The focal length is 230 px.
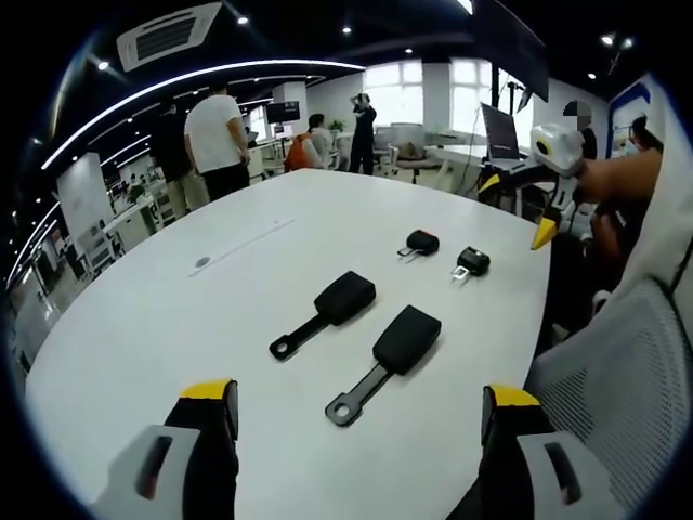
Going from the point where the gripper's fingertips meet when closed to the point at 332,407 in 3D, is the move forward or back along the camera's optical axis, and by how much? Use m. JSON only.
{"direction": "forward", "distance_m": 0.082}

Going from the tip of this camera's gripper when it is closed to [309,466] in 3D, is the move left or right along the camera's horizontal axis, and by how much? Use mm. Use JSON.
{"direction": "left", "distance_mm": 46}

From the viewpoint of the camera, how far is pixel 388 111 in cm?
398.4

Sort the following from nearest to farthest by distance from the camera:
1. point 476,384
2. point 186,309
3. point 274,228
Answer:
point 476,384 → point 186,309 → point 274,228

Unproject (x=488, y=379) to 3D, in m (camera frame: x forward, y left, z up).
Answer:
(0.208, -0.148, -0.115)

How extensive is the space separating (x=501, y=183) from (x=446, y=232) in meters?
0.192

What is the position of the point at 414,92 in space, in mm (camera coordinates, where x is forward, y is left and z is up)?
(3436, -1162, 3738)

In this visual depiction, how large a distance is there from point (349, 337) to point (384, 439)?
5.10 inches

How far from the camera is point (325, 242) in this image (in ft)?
1.492

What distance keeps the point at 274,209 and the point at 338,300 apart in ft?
1.543

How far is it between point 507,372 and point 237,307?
1.245 feet

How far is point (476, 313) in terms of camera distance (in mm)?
286

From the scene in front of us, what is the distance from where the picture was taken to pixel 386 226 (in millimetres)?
496

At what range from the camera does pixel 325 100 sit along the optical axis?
15.397 ft

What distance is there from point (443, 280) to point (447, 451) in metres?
0.252

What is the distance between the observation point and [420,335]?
9.20 inches

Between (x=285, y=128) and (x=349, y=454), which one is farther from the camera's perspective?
(x=285, y=128)

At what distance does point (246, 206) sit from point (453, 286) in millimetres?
683

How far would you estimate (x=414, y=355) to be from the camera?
223 mm

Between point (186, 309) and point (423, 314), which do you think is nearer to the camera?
point (423, 314)

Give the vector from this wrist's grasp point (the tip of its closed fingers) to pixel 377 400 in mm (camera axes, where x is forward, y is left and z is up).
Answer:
(91, -17, -65)

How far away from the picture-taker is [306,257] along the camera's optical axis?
16.28 inches

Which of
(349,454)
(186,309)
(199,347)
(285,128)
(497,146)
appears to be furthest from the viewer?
(285,128)

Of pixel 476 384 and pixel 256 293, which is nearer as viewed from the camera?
pixel 476 384

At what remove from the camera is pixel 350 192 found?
27.73 inches

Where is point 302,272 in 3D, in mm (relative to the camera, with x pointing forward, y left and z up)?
(377, 91, 8)

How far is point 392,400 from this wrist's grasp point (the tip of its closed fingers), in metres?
0.116
